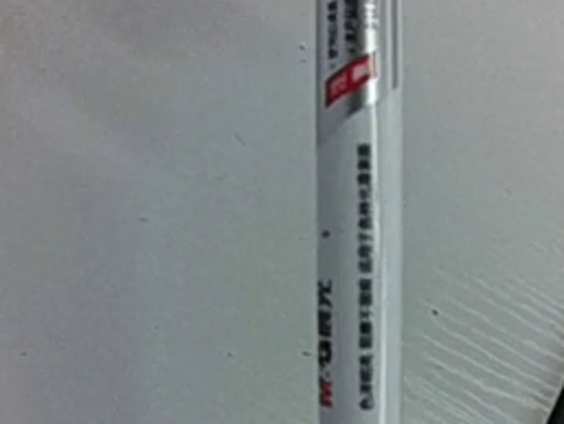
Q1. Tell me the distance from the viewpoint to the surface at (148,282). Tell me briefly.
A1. The surface at (148,282) sits 24.2 centimetres from the camera.

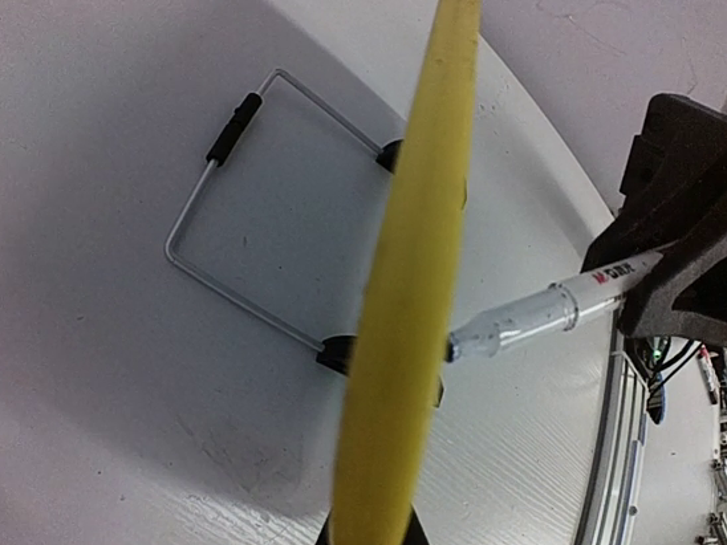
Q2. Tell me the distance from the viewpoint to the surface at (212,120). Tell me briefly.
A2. The surface at (212,120) sits 25.2 centimetres from the camera.

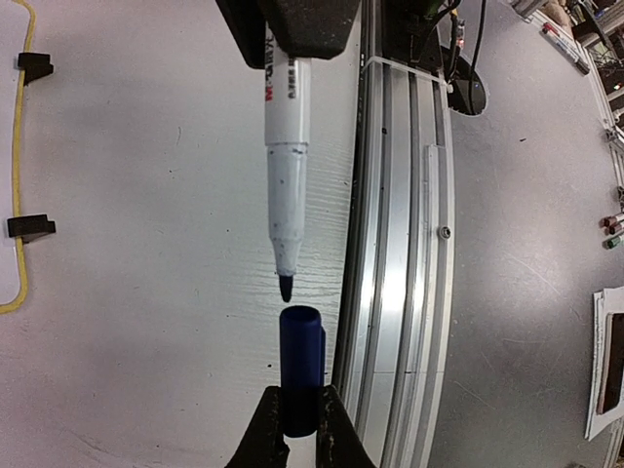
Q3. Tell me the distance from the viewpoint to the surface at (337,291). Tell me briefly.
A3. The surface at (337,291) sits 25.8 centimetres from the camera.

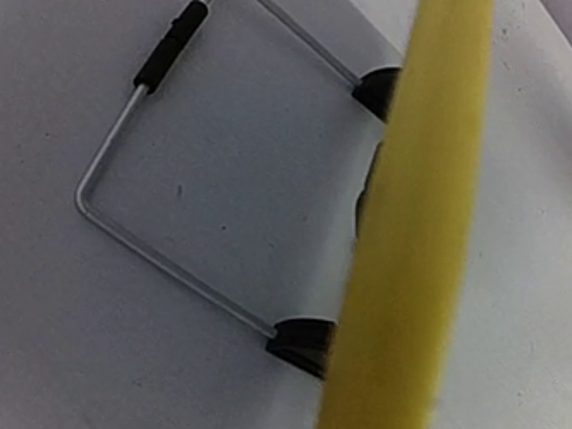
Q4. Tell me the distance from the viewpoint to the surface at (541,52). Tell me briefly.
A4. The surface at (541,52) sits 51.1 centimetres from the camera.

